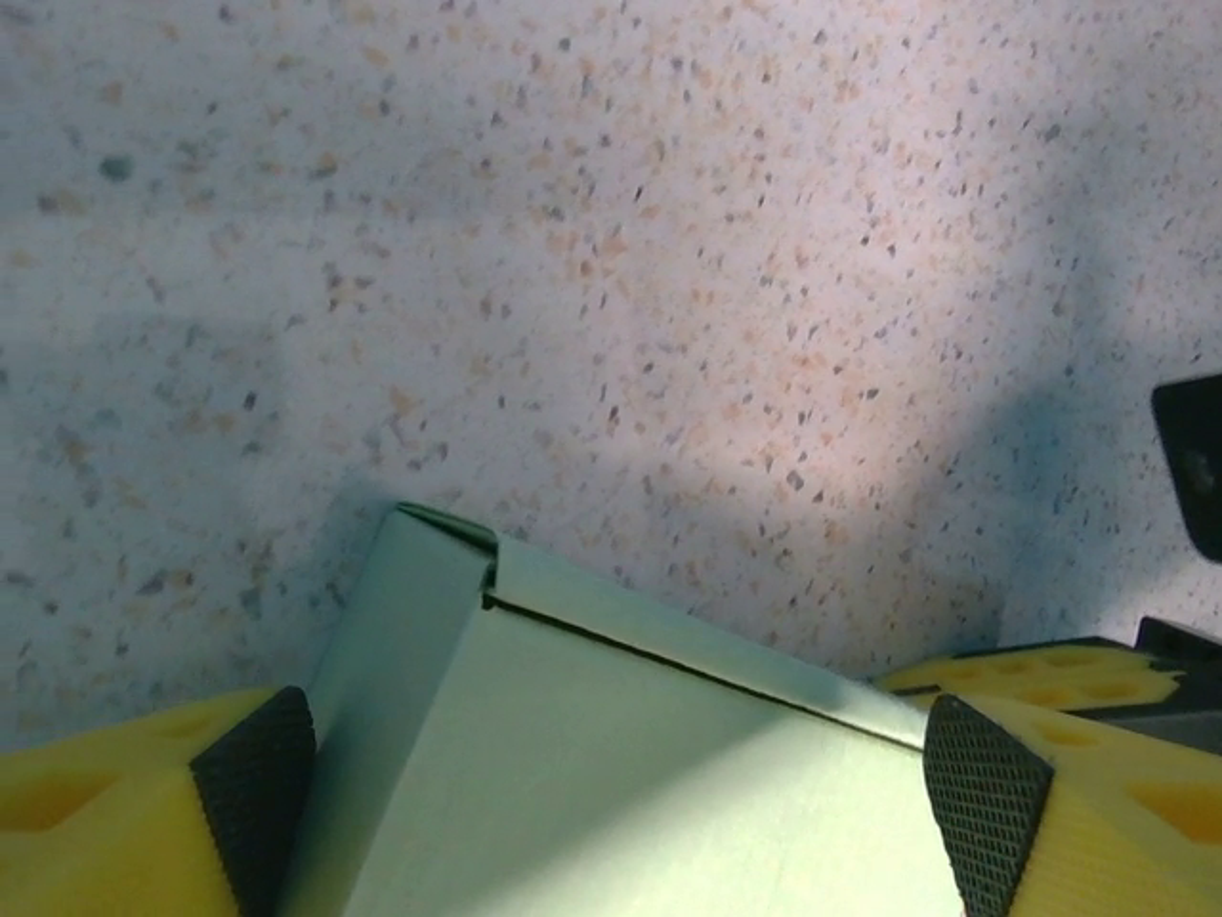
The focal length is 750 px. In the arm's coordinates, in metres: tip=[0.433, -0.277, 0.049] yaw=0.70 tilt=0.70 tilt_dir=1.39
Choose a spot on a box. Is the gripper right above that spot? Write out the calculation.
Box: at (611, 765)
Going straight down, the gripper lands at: (621, 730)
Offset right in the picture ≈ -0.003 m
Offset up in the picture ≈ -0.003 m
Picture right, in the arm's axes = (cos(yaw), sin(yaw)) = (cos(0.70), sin(0.70)) = (0.765, 0.644)
Picture up, in the arm's axes = (-sin(yaw), cos(yaw)) = (-0.644, 0.765)
Move = offset right · picture right + offset up · picture up = -0.003 · (0.765, 0.644) + (-0.003) · (-0.644, 0.765) = (0.000, -0.004) m
New position = tip + move = (0.433, -0.277) + (0.000, -0.004) = (0.433, -0.281) m
Distance to move = √(0.000² + (-0.004)²) = 0.004 m
Lined up (within 0.02 m)? 0.004 < 0.02, so yes
